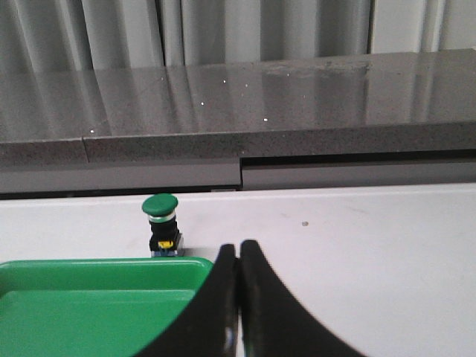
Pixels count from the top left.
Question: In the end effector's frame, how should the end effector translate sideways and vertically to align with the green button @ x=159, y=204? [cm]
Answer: left: 8.4cm, down: 9.7cm

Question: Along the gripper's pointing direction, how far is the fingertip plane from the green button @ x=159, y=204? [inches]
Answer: 9.7in

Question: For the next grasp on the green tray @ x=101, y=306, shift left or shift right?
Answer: left

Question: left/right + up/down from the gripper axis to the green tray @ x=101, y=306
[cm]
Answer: left: 13.6cm, down: 18.3cm

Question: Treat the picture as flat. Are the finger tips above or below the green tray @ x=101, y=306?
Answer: above

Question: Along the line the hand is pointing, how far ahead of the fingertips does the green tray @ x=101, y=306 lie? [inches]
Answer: 7.6in

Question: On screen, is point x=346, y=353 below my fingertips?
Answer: yes

